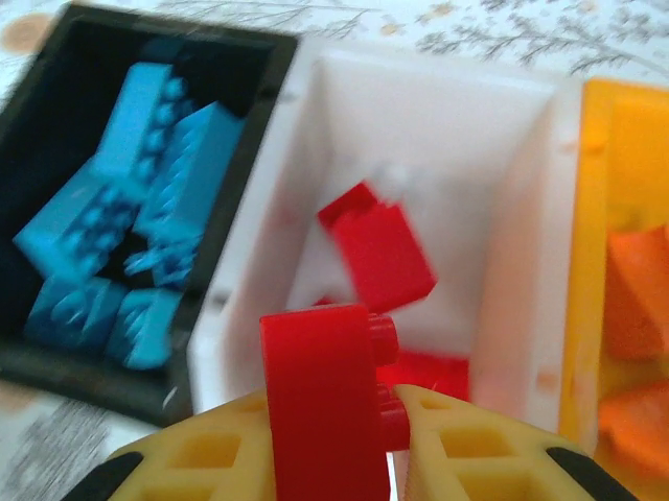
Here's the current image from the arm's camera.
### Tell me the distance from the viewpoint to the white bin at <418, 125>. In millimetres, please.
Somewhere near 205 millimetres.

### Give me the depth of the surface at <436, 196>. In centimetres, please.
Roughly 23.6 centimetres from the viewpoint.

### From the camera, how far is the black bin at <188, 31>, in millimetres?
186 millimetres, roughly.

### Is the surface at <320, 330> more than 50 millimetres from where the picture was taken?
yes

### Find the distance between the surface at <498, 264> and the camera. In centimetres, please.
It's roughly 19.6 centimetres from the lens.

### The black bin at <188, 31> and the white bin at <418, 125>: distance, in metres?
0.118 metres or so.

